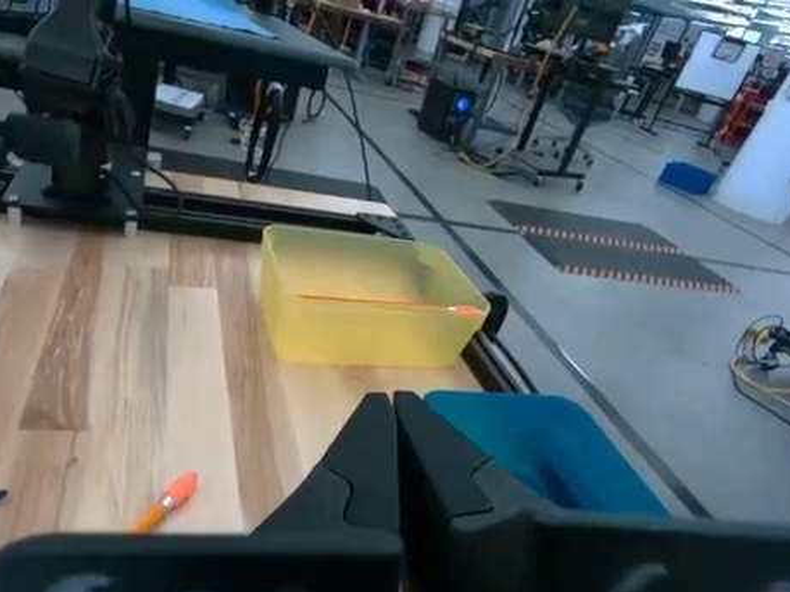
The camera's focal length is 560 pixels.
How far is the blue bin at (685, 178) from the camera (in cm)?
517.4
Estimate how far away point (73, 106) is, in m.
0.49
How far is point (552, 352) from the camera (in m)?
2.32
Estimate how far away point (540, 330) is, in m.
2.46
